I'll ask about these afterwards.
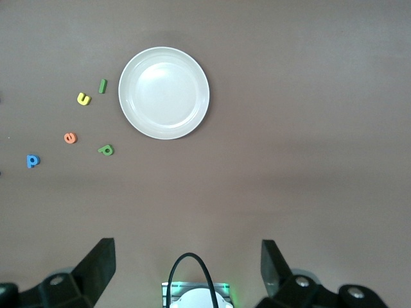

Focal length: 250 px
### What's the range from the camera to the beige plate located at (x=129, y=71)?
Around 53.7 cm.

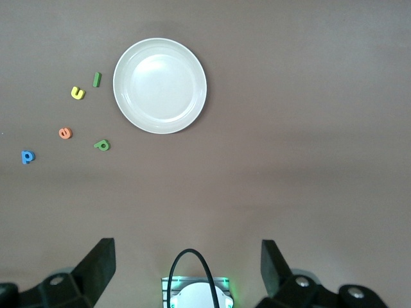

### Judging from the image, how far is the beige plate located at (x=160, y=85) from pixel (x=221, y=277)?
They're about 54.8 cm apart.

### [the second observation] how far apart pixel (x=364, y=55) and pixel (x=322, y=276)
It comes to 59.2 cm.

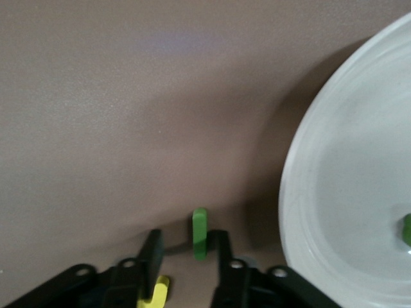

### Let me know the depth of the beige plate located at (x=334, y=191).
Approximately 14.8 cm.

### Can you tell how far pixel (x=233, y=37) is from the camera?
Approximately 13.5 cm.

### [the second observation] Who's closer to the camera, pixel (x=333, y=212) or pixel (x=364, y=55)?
That's pixel (x=364, y=55).

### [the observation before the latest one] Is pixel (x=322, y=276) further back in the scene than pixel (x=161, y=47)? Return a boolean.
True

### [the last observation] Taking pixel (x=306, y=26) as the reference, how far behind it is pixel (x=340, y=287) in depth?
Around 2.1 cm, I think.

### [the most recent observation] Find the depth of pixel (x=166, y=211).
About 15.6 cm from the camera.

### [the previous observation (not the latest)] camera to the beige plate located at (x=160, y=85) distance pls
Roughly 54.6 cm from the viewpoint.

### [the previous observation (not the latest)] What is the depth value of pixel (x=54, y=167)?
Its depth is about 60.9 cm.

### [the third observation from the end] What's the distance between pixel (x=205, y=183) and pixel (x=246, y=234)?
About 18.2 cm.

